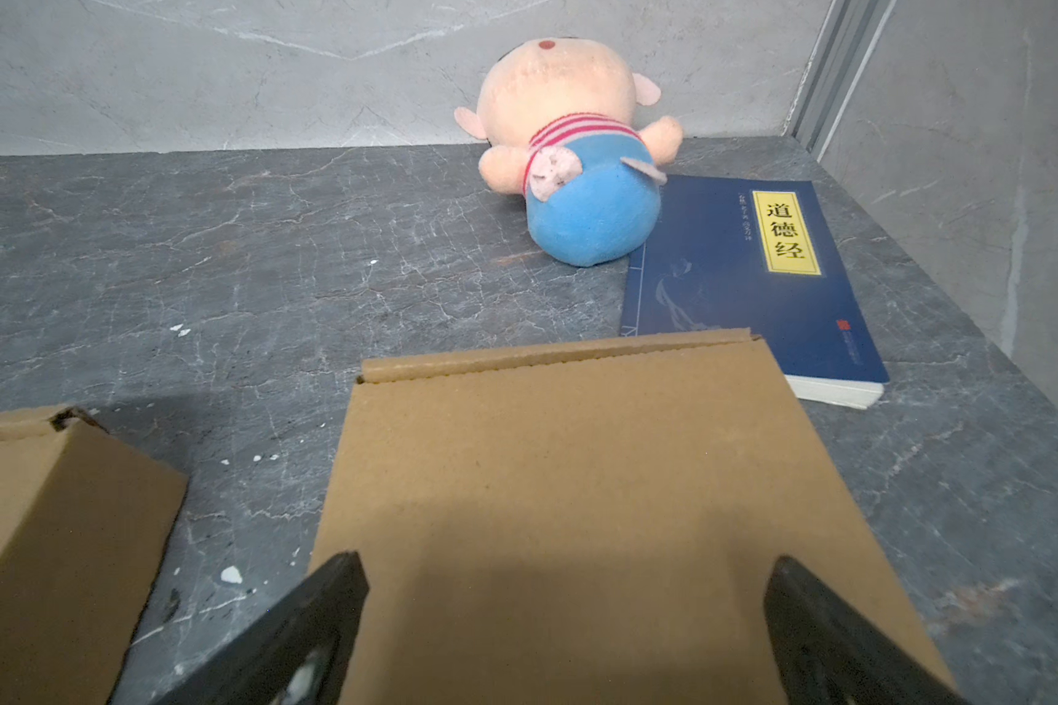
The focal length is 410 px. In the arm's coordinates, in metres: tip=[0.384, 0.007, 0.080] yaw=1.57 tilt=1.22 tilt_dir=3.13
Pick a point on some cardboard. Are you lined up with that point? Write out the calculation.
Cardboard: pixel (572, 496)
Where the gripper would land, going straight down: (557, 599)
Offset right in the image ≈ 0.005 m
Offset up in the image ≈ 0.026 m
Image right, in the arm's axes = (cos(yaw), sin(yaw)) = (cos(1.57), sin(1.57)) = (0.001, 1.000)
Image up, in the arm's axes = (-sin(yaw), cos(yaw)) = (-1.000, 0.001)
Move = offset right × image right + offset up × image up = 0.005 × (0.001, 1.000) + 0.026 × (-1.000, 0.001) = (-0.026, 0.005) m
New position = tip + move = (0.384, 0.007) + (-0.026, 0.005) = (0.358, 0.012) m
Distance to move = √((-0.026)² + 0.005²) = 0.026 m
Lined up (within 0.02 m)? 0.026 ≥ 0.02, so no
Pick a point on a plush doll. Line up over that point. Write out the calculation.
Plush doll: pixel (568, 153)
Where the gripper would land, going straight down: (557, 599)
Offset right in the image ≈ 0.006 m
Offset up in the image ≈ 0.192 m
Image right, in the arm's axes = (cos(yaw), sin(yaw)) = (cos(1.57), sin(1.57)) = (0.001, 1.000)
Image up, in the arm's axes = (-sin(yaw), cos(yaw)) = (-1.000, 0.001)
Move = offset right × image right + offset up × image up = 0.006 × (0.001, 1.000) + 0.192 × (-1.000, 0.001) = (-0.192, 0.006) m
New position = tip + move = (0.384, 0.007) + (-0.192, 0.006) = (0.192, 0.013) m
Distance to move = √((-0.192)² + 0.006²) = 0.192 m
Lined up before the move (within 0.02 m)? 0.192 ≥ 0.02, so no
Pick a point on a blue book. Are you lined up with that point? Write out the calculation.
Blue book: pixel (735, 261)
Where the gripper would land, going straight down: (557, 599)
Offset right in the image ≈ 0.114 m
Offset up in the image ≈ 0.183 m
Image right, in the arm's axes = (cos(yaw), sin(yaw)) = (cos(1.57), sin(1.57)) = (0.001, 1.000)
Image up, in the arm's axes = (-sin(yaw), cos(yaw)) = (-1.000, 0.001)
Move = offset right × image right + offset up × image up = 0.114 × (0.001, 1.000) + 0.183 × (-1.000, 0.001) = (-0.183, 0.114) m
New position = tip + move = (0.384, 0.007) + (-0.183, 0.114) = (0.201, 0.121) m
Distance to move = √((-0.183)² + 0.114²) = 0.216 m
Lined up (within 0.02 m)? 0.216 ≥ 0.02, so no
